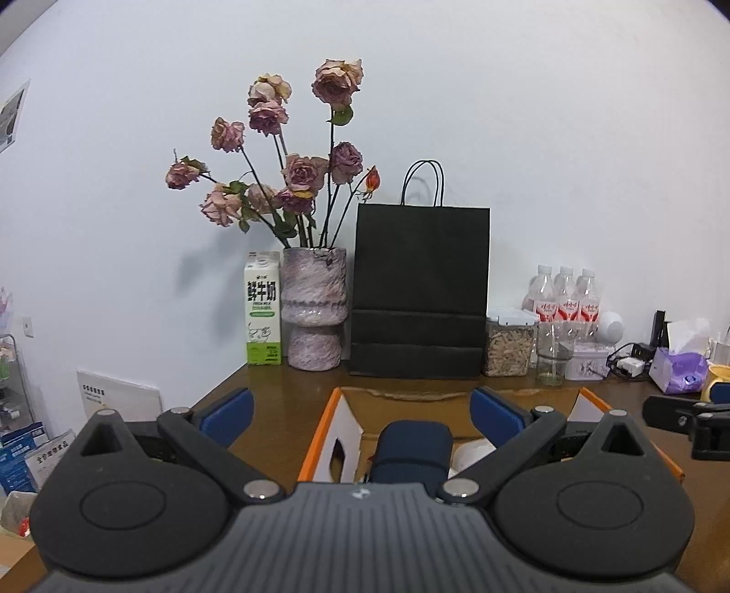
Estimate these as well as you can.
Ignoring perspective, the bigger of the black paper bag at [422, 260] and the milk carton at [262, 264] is the black paper bag.
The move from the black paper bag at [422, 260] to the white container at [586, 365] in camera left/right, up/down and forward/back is 353 mm to the right, 207 mm down and 33 mm back.
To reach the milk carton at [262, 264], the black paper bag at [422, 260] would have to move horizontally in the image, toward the left.
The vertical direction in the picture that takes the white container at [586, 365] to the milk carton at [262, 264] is up.
